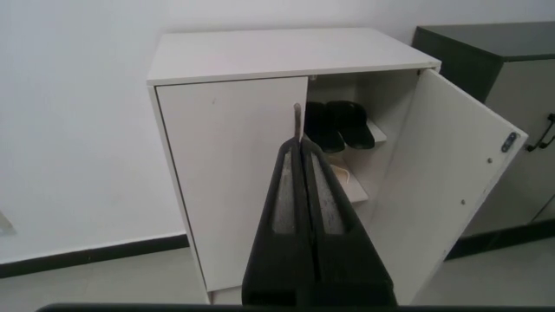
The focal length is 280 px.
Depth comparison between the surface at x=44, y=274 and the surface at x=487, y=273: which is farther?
surface at x=487, y=273
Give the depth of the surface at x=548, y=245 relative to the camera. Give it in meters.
1.32
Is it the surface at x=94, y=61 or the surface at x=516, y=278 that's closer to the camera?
surface at x=94, y=61
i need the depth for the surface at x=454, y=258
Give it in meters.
1.23
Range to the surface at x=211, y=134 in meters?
0.52
